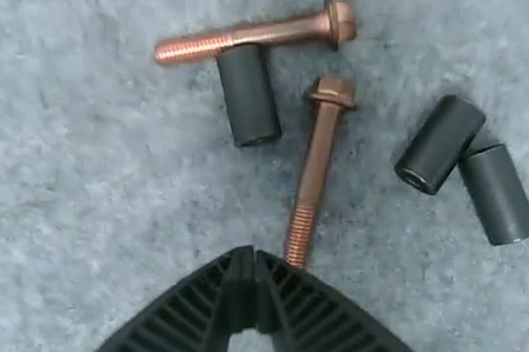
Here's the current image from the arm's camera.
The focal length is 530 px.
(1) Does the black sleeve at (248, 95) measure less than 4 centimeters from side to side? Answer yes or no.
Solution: Yes.
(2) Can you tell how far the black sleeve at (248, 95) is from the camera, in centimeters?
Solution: Close to 16.8 centimeters.
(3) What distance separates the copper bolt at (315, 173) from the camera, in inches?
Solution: Estimated at 6.9 inches.
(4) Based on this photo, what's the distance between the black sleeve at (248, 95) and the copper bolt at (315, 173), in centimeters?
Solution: Roughly 3.3 centimeters in a straight line.
